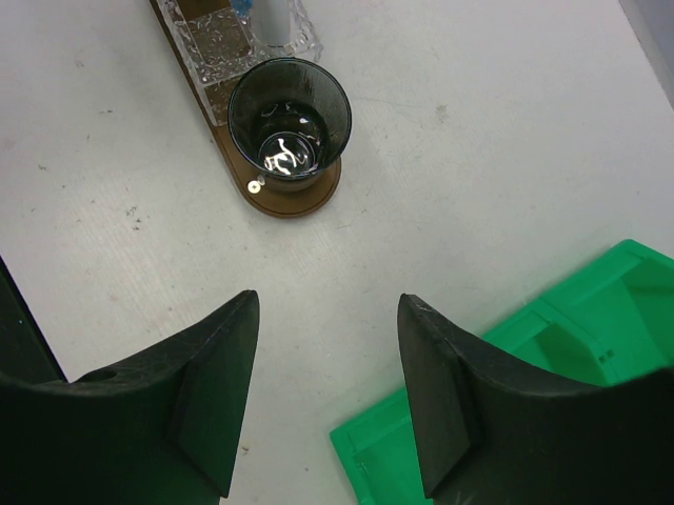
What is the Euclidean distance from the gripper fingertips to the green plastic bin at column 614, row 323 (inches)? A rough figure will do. approx. 17 inches
